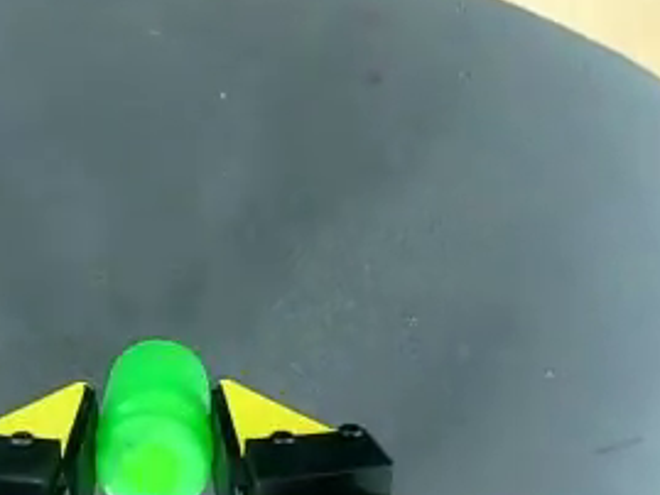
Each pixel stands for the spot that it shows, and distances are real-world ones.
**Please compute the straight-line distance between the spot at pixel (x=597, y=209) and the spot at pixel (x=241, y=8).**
6.5 inches.

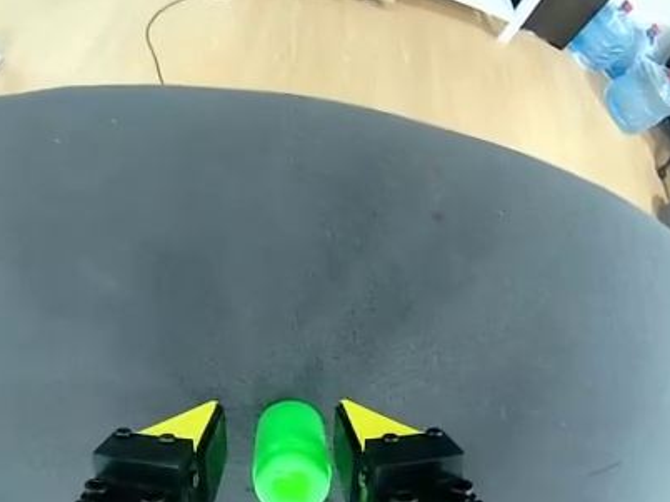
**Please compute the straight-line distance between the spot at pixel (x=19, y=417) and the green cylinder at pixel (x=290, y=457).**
6.0 inches.

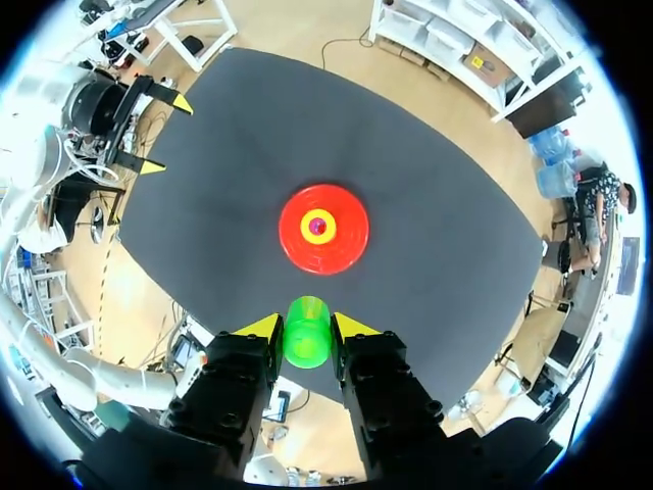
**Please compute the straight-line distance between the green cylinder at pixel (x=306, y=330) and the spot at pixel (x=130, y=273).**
74.4 inches.

